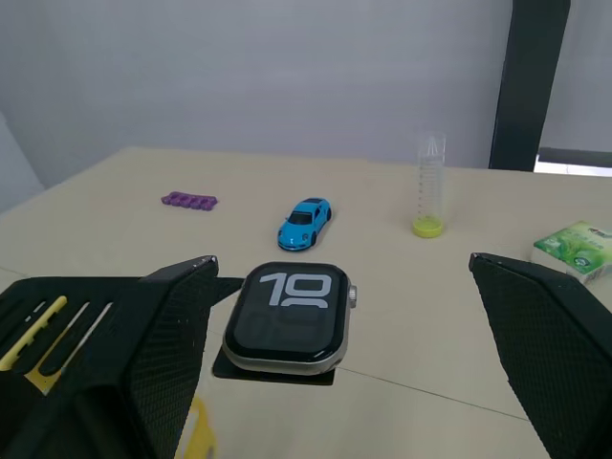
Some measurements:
What would you say the width of the watch is, in mm? No need to be exact.
That'd be about 33 millimetres.
Give me the width of the blue car, please. (Unit: mm) No need to be exact.
About 42 millimetres, judging by the image.
Estimate the camera's range to the watch. (Unit: mm) No need to be exact.
Close to 101 millimetres.
I'd like the distance from the camera to the blue car. (Unit: mm) No need to be exact.
The blue car sits about 446 millimetres away.
